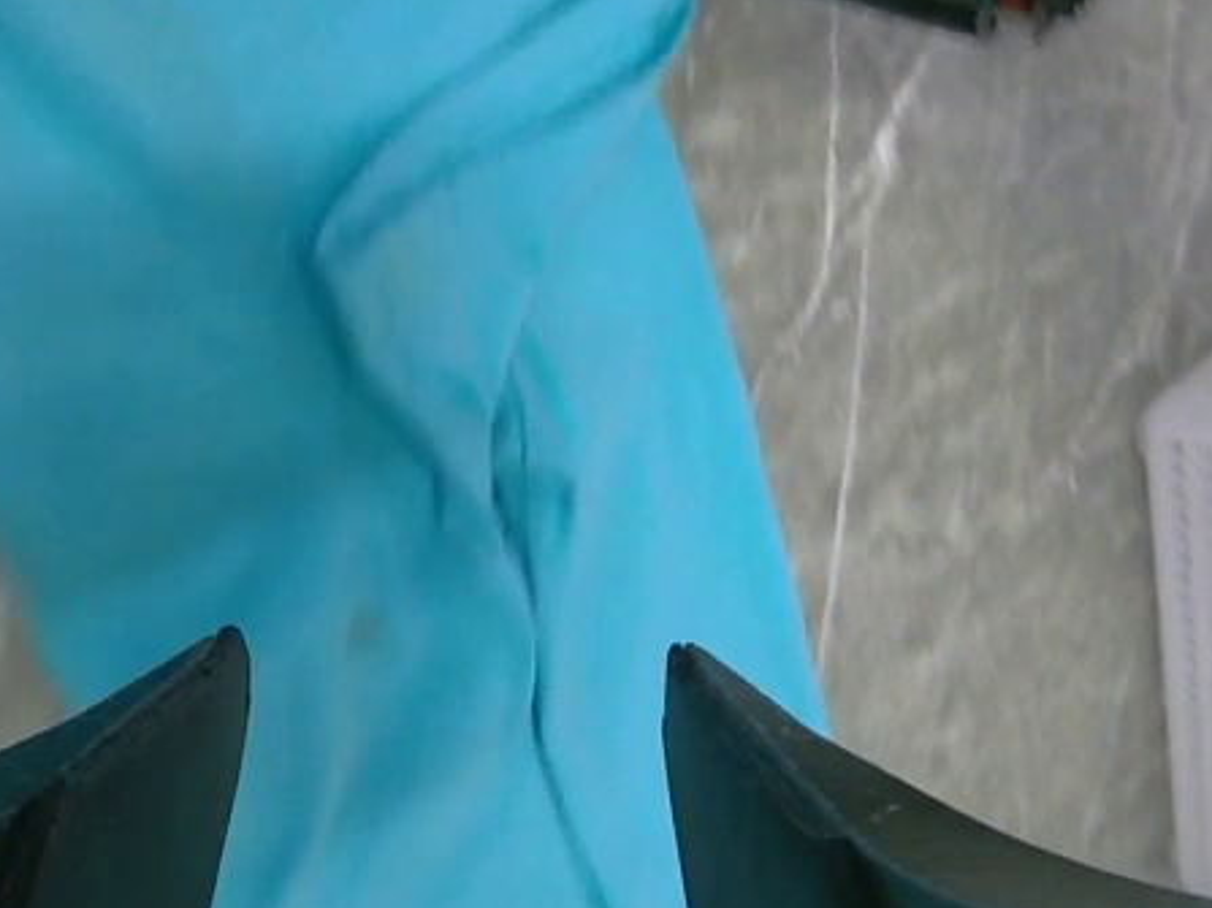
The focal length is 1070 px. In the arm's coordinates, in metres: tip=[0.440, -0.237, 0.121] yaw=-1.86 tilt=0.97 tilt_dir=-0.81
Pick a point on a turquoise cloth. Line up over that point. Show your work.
Turquoise cloth: pixel (261, 212)
Spot straight below the gripper: (214, 589)
Error right in the picture ≈ 0.009 m
Error up in the picture ≈ 0.078 m
Picture right, in the arm's axes = (cos(yaw), sin(yaw)) = (cos(-1.86), sin(-1.86)) = (-0.285, -0.958)
Picture up, in the arm's axes = (-sin(yaw), cos(yaw)) = (0.958, -0.285)
Move = error right * picture right + error up * picture up = 0.009 * (-0.285, -0.958) + 0.078 * (0.958, -0.285) = (0.072, -0.031) m
Target = tip + move = (0.440, -0.237) + (0.072, -0.031) = (0.512, -0.268) m
Length of the move = sqrt(0.072^2 + (-0.031)^2) = 0.078 m
Lined up to begin with (within 0.02 m)? 0.078 >= 0.02, so no
